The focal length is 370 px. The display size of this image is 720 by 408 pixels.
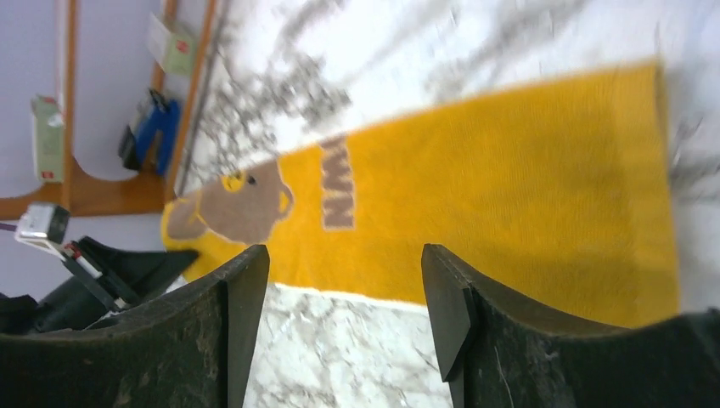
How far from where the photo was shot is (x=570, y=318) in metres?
0.076

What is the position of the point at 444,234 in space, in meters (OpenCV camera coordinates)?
(0.050, 0.017, 0.225)

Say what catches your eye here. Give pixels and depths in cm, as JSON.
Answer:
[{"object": "towel", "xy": [509, 178], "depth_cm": 19.3}]

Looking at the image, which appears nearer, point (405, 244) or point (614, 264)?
point (614, 264)

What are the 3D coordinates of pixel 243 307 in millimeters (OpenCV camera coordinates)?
(-38, 32, 115)

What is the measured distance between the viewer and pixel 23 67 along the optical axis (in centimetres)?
58.0

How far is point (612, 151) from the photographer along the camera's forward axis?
15.7 centimetres

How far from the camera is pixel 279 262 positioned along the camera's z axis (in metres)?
0.368

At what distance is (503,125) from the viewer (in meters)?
0.196

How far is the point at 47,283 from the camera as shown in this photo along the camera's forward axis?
63.2cm

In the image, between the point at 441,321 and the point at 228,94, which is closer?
the point at 441,321

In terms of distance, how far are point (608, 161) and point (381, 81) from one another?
0.534 feet

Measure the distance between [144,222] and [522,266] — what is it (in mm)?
736

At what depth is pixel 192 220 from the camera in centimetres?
44.3

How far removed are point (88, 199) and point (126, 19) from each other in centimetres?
30.4

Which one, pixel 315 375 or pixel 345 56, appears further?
pixel 315 375

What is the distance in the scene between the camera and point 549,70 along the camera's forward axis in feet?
0.606

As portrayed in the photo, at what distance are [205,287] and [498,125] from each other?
0.166m
